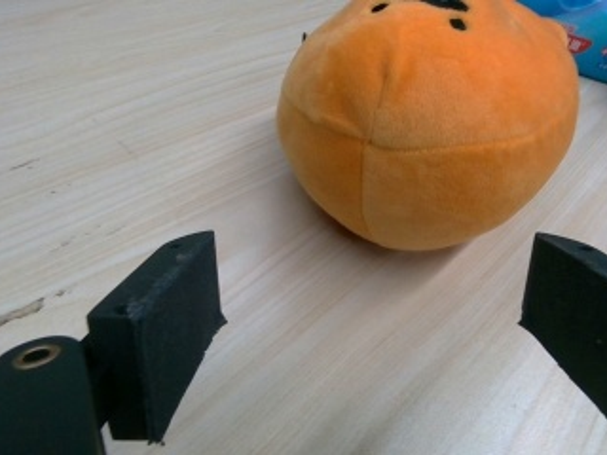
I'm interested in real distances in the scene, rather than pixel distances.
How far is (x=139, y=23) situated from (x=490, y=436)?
35.2 cm

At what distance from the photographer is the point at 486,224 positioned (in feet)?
0.490

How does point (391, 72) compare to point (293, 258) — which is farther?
point (293, 258)

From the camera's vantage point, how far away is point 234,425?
5.59 inches

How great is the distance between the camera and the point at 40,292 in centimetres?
16.9

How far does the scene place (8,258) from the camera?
0.584ft

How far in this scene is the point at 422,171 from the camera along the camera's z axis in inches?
5.15

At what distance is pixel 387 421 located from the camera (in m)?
0.146

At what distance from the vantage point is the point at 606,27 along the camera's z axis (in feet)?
1.043

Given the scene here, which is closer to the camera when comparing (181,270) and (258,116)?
(181,270)

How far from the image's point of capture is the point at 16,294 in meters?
0.168

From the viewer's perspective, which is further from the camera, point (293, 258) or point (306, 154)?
point (293, 258)

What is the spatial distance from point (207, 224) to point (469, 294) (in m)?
0.127

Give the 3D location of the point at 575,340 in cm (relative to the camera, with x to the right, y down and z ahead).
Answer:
(5.3, 2.2, 7.6)

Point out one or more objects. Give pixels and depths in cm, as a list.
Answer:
- orange plush toy (425,122): 12.4 cm

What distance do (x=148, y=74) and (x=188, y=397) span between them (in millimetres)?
216

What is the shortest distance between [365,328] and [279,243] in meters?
0.057

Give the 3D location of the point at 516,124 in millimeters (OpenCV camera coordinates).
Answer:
(68, -33, 126)
